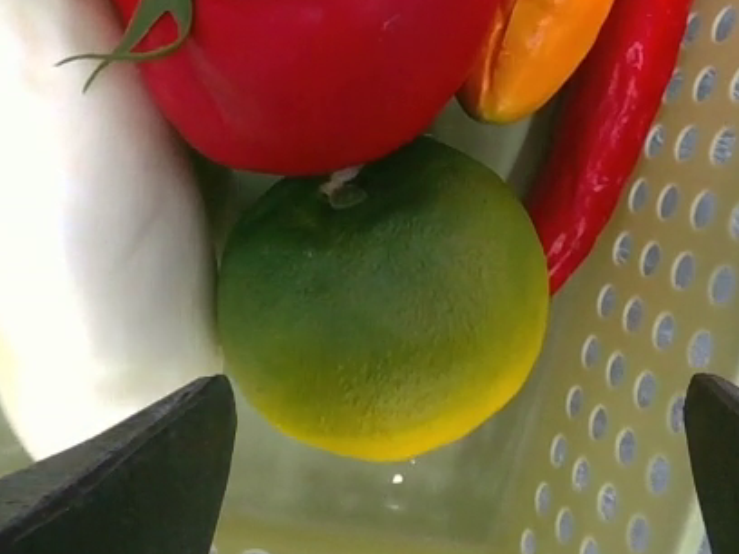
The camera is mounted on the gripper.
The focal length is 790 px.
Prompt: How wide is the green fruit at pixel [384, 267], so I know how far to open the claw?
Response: 70 millimetres

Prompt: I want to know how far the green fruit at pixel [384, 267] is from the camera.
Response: 151 millimetres

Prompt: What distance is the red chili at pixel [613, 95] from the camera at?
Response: 194 millimetres

